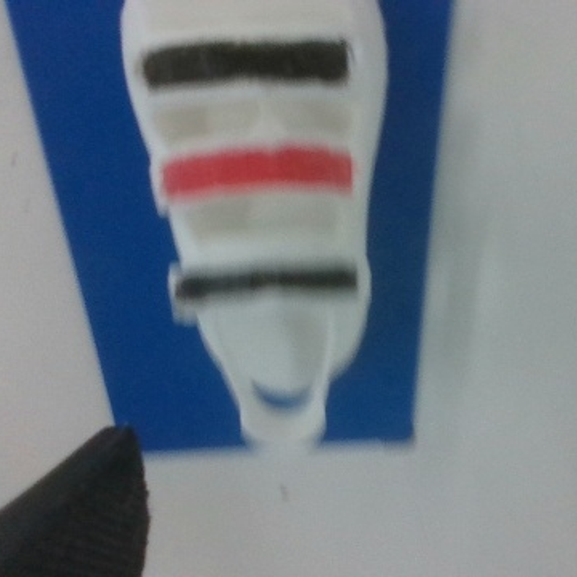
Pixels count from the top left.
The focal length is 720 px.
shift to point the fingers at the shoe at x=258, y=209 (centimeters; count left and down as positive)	(+3, -3)
